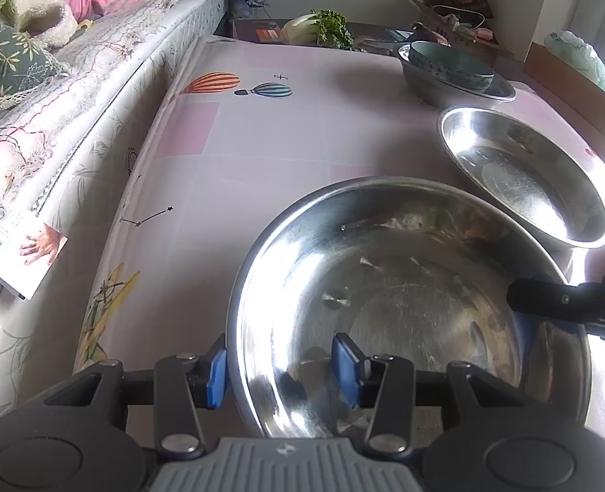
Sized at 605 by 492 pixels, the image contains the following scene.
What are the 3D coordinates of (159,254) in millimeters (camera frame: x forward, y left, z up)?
(209, 90, -5)

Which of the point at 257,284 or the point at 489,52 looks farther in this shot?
the point at 489,52

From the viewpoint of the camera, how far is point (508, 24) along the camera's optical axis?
47.90 inches

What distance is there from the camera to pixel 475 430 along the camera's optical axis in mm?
59

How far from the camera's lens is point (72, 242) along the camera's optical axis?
0.302 meters

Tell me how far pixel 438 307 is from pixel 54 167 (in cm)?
32.4

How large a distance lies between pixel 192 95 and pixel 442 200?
0.961 ft

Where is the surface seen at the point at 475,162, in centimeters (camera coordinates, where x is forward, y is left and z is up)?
(30.8, -17.0, 8.2)

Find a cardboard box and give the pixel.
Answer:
(578, 82)

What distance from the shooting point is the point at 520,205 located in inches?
10.95

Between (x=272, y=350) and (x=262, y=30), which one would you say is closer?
(x=272, y=350)

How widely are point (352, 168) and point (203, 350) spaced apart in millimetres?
186

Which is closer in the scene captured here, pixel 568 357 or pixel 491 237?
pixel 568 357

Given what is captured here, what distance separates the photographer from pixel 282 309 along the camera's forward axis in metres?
0.163

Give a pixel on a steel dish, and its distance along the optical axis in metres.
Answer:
(493, 92), 0.365 metres

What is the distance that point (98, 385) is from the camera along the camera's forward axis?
73 millimetres

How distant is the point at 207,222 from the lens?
22.9cm

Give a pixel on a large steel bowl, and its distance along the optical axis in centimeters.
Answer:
(408, 304), 18.3 centimeters

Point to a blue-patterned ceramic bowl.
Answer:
(450, 62)

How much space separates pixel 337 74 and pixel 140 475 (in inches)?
17.86

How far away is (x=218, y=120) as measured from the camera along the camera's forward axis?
315 millimetres

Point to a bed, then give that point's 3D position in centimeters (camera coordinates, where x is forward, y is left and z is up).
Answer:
(22, 149), at (19.0, 20.3, 7.4)
